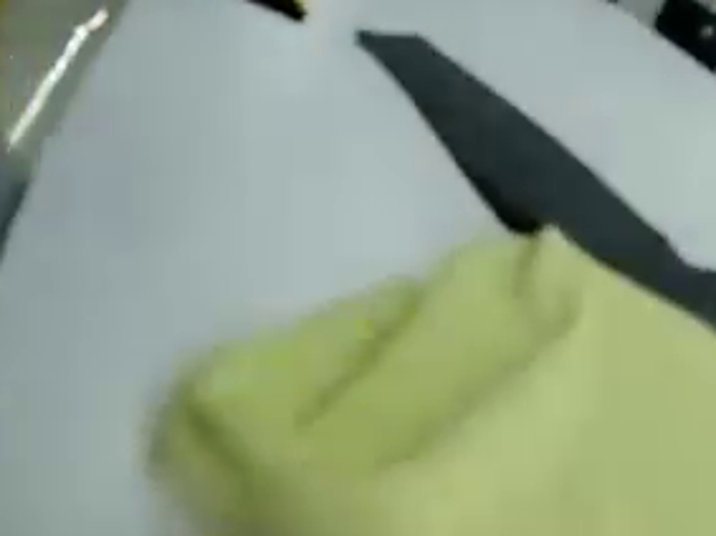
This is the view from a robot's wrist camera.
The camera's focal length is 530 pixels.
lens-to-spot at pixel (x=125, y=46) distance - 39.0 cm
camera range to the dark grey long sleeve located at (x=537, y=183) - 35.6 cm
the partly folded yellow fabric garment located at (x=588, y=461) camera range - 18.3 cm
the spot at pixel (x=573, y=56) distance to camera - 65.9 cm
